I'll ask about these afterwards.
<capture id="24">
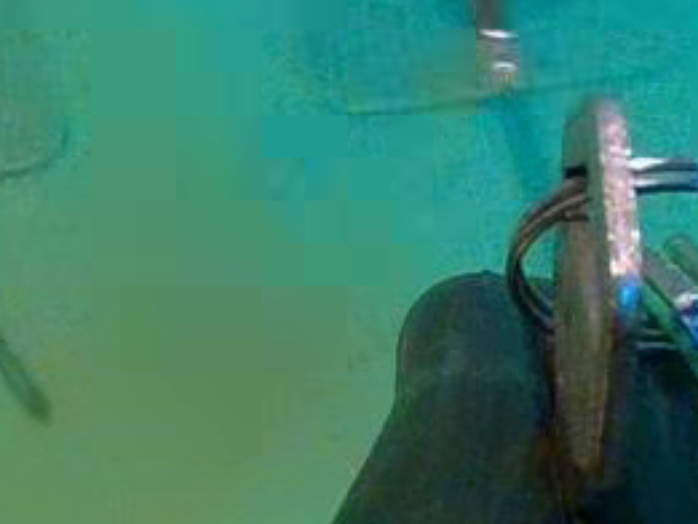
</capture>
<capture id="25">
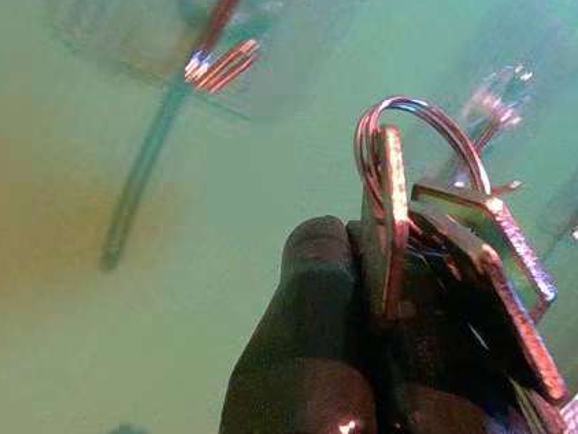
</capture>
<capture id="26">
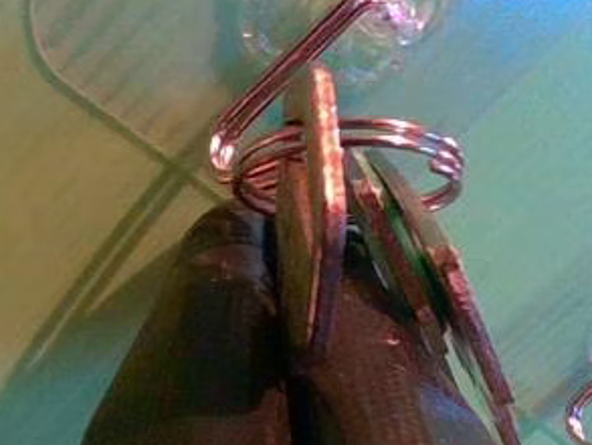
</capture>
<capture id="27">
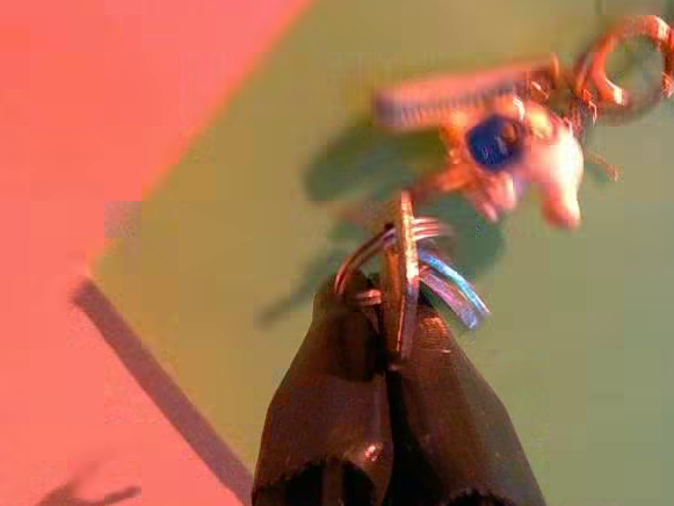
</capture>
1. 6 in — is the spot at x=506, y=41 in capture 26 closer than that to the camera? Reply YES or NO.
YES.
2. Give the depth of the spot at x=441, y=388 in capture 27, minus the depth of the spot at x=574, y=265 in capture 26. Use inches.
-3.0
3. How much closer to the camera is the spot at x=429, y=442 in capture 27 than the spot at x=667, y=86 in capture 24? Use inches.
3.2
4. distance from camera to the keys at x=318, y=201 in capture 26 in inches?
3.0
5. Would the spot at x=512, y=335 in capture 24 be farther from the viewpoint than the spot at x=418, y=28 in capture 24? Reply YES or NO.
NO.
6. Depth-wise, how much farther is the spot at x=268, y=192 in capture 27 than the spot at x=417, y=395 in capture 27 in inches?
4.9
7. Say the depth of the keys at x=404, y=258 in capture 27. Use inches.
3.2
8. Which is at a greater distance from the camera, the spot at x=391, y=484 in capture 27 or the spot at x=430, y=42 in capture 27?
spot at x=430, y=42 in capture 27
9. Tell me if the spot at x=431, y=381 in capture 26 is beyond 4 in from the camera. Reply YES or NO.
NO.
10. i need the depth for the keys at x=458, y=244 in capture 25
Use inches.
2.8
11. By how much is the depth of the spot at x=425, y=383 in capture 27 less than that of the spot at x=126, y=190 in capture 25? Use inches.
2.3
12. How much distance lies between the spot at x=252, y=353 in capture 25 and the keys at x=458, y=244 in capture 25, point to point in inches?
1.1
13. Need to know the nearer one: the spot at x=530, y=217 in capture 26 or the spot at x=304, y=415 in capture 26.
spot at x=304, y=415 in capture 26
